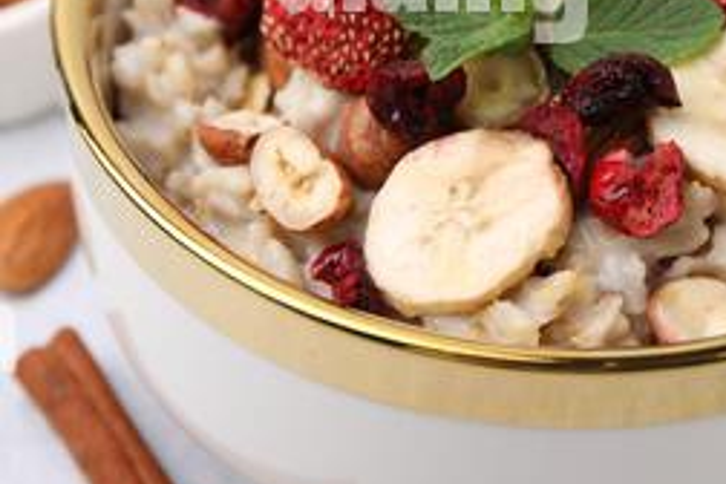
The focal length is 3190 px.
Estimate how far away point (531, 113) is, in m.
0.45
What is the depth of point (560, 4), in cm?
45.6
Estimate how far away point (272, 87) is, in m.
0.47
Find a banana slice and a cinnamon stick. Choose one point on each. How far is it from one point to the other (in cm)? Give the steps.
Banana slice: pixel (465, 223), depth ≈ 43.5 cm
Cinnamon stick: pixel (131, 482), depth ≈ 47.3 cm
Difference across the image ≈ 6.4 cm
Depth difference = 47.3 - 43.5 = 3.8 cm
Straight-line distance = √(difference across the image² + depth difference²) = √(6.4² + 3.8²) = 7.4 cm
